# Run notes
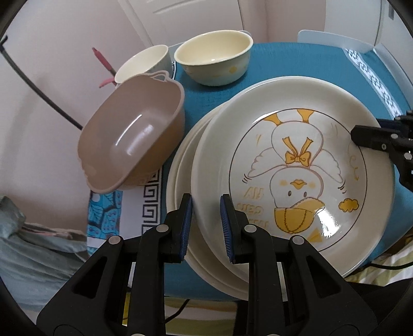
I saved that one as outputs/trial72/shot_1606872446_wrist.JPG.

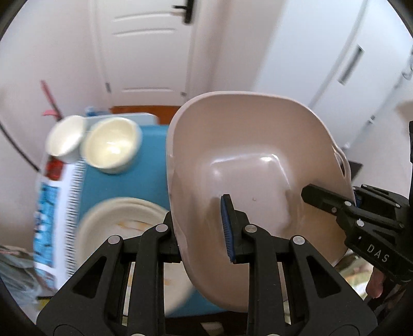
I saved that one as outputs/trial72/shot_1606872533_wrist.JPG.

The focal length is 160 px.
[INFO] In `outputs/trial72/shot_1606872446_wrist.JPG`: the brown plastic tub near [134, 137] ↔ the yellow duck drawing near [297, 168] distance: 0.24 m
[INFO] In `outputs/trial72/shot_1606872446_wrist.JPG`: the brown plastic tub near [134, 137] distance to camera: 0.25 m
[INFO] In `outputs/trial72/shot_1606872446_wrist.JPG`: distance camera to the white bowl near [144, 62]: 0.29 m
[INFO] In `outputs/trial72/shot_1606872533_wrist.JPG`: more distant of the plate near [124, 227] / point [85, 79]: point [85, 79]
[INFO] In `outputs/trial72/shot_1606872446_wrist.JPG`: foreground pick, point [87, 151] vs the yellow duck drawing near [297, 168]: the yellow duck drawing near [297, 168]
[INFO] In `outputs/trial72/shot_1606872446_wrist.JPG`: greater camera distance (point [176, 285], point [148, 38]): point [148, 38]
